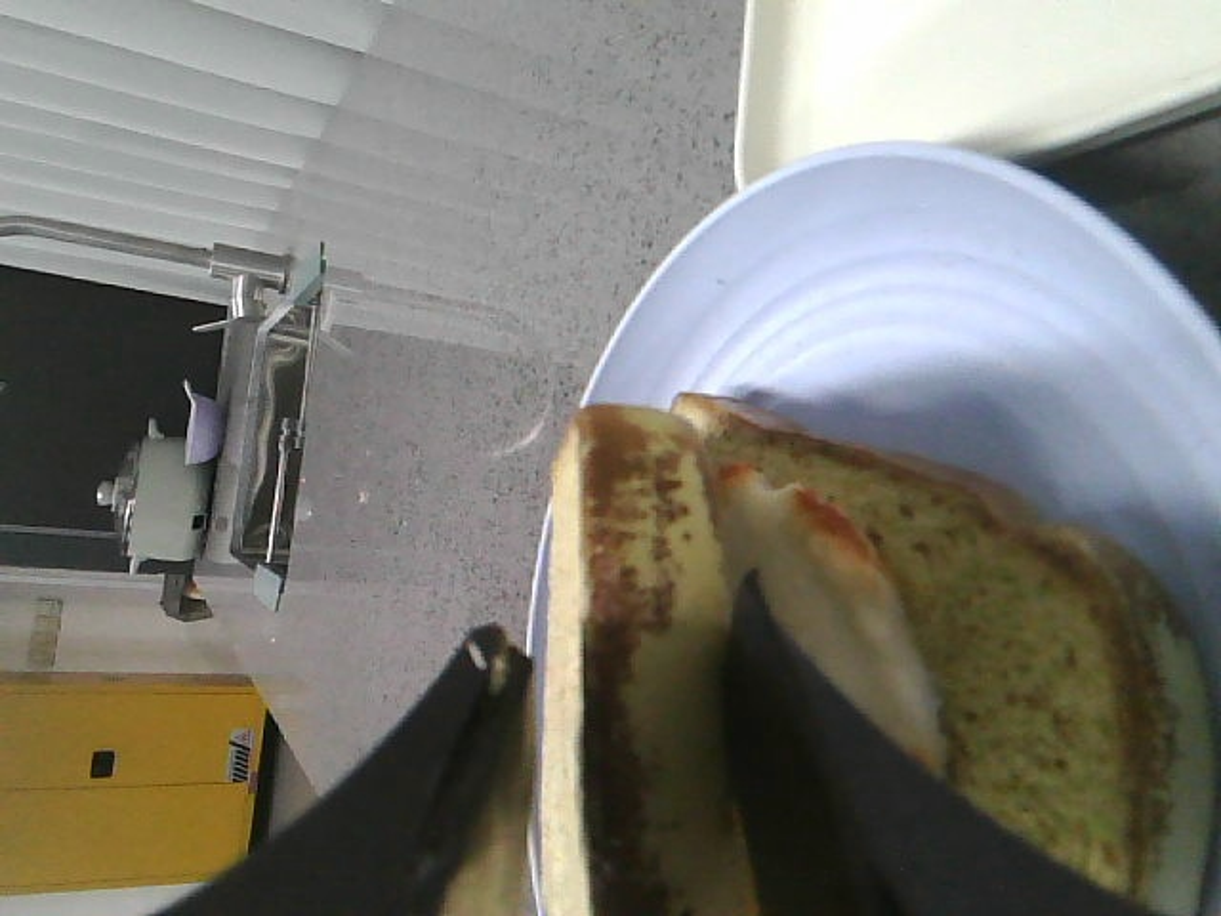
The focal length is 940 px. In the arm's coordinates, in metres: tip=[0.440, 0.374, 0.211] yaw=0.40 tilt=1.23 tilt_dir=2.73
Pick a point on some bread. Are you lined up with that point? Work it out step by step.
Bread: pixel (1027, 628)
Spot straight below the gripper: (924, 709)
Gap right in the picture ≈ 0.010 m
Gap up in the picture ≈ 0.010 m
Picture right, in the arm's axes = (cos(yaw), sin(yaw)) = (cos(0.40), sin(0.40)) = (0.921, 0.389)
Picture up, in the arm's axes = (-sin(yaw), cos(yaw)) = (-0.389, 0.921)
Move = gap right × picture right + gap up × picture up = 0.010 × (0.921, 0.389) + 0.010 × (-0.389, 0.921) = (0.005, 0.013) m
Goal = tip + move = (0.440, 0.374) + (0.005, 0.013) = (0.445, 0.387) m
Length of the move = √(0.005² + 0.013²) = 0.014 m
Lined up (within 0.02 m)? 0.014 < 0.02, so yes
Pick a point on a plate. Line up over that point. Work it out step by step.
Plate: pixel (912, 296)
Spot straight below the gripper: (924, 709)
Gap right in the picture ≈ -0.013 m
Gap up in the picture ≈ 0.082 m
Picture right, in the arm's axes = (cos(yaw), sin(yaw)) = (cos(0.40), sin(0.40)) = (0.921, 0.389)
Picture up, in the arm's axes = (-sin(yaw), cos(yaw)) = (-0.389, 0.921)
Move = gap right × picture right + gap up × picture up = -0.013 × (0.921, 0.389) + 0.082 × (-0.389, 0.921) = (-0.044, 0.070) m
Goal = tip + move = (0.440, 0.374) + (-0.044, 0.070) = (0.396, 0.444) m
Length of the move = √((-0.044)² + 0.070²) = 0.083 m
Lined up already (within 0.02 m)? 0.083 ≥ 0.02, so no
